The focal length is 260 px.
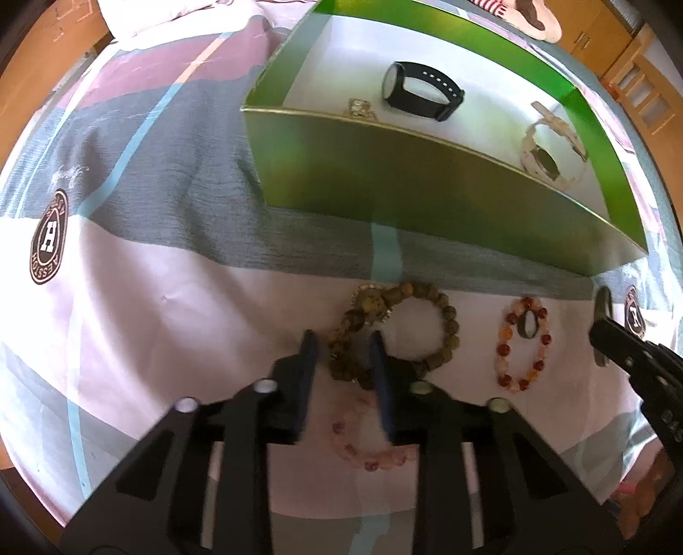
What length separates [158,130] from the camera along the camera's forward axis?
146 mm

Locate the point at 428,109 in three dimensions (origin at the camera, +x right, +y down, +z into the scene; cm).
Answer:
(6.4, -12.0, 16.1)

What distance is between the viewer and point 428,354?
12.8 centimetres

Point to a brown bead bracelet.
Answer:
(448, 328)

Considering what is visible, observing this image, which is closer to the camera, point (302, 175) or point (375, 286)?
point (302, 175)

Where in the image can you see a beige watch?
(550,153)

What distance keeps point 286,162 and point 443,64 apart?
0.224 metres

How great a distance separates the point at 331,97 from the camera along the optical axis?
165 millimetres

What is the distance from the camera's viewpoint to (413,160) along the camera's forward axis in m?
0.087

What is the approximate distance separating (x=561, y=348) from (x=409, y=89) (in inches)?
9.40

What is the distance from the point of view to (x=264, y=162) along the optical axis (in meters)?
0.100

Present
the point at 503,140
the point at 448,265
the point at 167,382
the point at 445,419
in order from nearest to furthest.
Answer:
the point at 445,419 → the point at 167,382 → the point at 448,265 → the point at 503,140

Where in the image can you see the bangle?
(603, 308)

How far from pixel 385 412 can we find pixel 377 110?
7.39 inches

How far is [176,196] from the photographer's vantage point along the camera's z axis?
13.3cm

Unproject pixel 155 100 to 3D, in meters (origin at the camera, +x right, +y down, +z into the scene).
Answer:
(-0.171, -0.157, 0.156)

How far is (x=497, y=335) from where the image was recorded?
0.135 m

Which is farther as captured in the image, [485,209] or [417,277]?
[417,277]

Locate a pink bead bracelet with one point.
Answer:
(372, 458)

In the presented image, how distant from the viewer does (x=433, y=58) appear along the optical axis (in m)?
0.185

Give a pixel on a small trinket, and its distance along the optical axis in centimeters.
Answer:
(361,109), 15.1 centimeters

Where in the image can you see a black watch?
(420, 92)

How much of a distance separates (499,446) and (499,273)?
12.3cm
